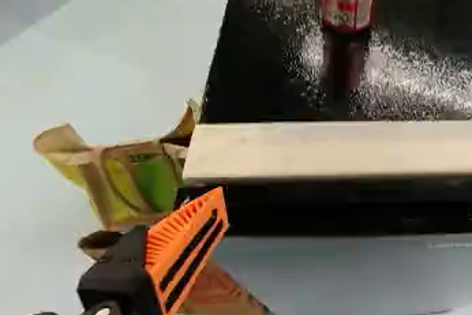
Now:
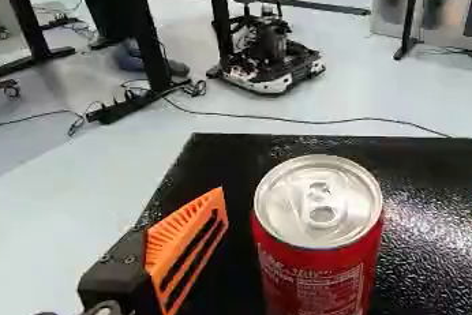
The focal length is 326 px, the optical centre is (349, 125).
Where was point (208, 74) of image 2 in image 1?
out of view
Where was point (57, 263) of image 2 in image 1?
[112, 92]
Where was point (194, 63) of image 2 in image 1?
out of view
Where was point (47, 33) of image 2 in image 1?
out of view
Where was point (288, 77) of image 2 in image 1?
out of view
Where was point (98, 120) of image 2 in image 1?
out of view
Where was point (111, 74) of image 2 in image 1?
out of view
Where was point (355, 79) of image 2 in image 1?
out of view
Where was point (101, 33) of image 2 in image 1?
out of view
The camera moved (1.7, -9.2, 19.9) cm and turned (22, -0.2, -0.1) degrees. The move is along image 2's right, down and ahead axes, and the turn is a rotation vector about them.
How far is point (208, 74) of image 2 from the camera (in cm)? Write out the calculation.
In image 1: out of view, so can't triangulate
Depth ≈ 221.9 cm
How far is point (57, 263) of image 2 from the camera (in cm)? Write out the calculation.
In image 1: (112, 92)
Lens distortion: too large to triangulate
Depth ≈ 103.4 cm
